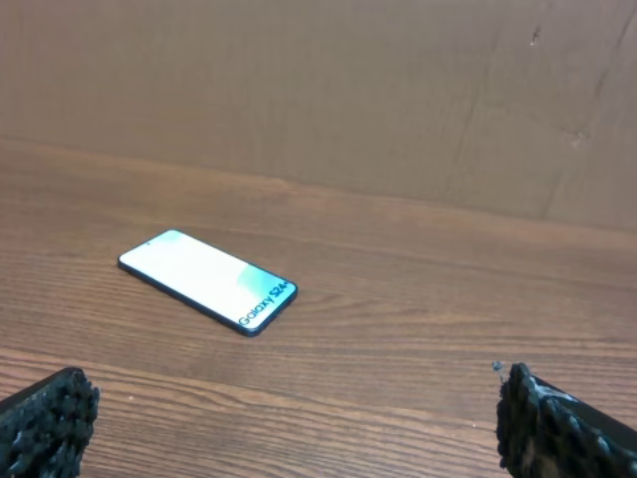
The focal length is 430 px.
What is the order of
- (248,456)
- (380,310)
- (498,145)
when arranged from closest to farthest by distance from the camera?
1. (248,456)
2. (380,310)
3. (498,145)

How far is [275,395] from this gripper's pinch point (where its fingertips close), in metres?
0.221

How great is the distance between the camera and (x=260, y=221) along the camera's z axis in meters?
0.514

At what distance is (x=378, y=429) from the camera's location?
289 mm

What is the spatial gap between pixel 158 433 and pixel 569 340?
0.356 meters

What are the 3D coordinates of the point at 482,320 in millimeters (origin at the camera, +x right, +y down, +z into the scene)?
(153, 76, 407)

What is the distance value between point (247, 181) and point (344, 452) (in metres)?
0.419

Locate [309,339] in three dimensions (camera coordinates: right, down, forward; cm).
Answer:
(-0.7, 8.2, 35.3)

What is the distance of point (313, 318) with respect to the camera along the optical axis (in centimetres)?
37.7

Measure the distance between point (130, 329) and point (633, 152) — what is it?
650 mm

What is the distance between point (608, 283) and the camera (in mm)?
499

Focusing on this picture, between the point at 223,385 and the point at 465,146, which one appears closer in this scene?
the point at 223,385

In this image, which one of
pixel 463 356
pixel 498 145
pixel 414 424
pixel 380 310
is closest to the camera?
pixel 414 424

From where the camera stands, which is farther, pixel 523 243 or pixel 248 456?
pixel 523 243

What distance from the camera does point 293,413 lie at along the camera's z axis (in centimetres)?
28.9

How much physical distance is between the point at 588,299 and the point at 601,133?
249mm

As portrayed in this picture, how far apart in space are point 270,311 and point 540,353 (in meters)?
0.237

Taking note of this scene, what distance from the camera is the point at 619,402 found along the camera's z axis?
13.40 inches

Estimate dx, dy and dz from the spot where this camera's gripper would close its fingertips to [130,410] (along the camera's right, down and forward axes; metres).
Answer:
(-0.117, 0.077, 0.178)

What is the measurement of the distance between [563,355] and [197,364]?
0.310 meters

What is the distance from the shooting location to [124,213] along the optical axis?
48.5 cm

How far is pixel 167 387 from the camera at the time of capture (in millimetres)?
293

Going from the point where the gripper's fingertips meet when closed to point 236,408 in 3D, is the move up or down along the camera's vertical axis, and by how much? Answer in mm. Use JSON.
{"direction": "down", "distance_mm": 80}

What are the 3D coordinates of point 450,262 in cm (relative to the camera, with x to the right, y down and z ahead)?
(14.8, 2.6, 49.1)

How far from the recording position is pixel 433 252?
1.654ft

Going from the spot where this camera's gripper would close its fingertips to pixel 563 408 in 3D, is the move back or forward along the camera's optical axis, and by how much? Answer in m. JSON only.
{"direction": "back", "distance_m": 0.018}
